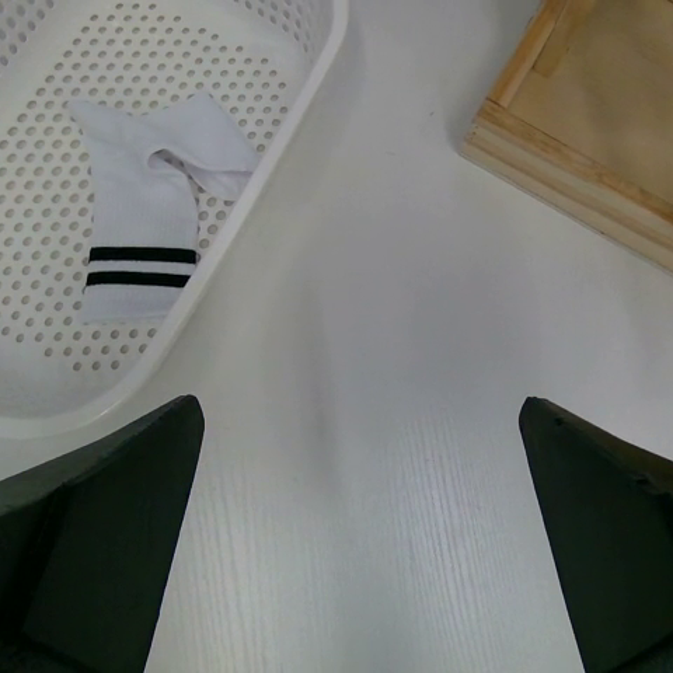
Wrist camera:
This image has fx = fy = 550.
Does the white basket at 13,368 appear on the right-hand side relative to the gripper?
1) No
2) Yes
Answer: 1
How far should the end effector advance along its axis to be level with the white basket at 13,368?
1) 63 millimetres
2) 133 millimetres
Answer: 2
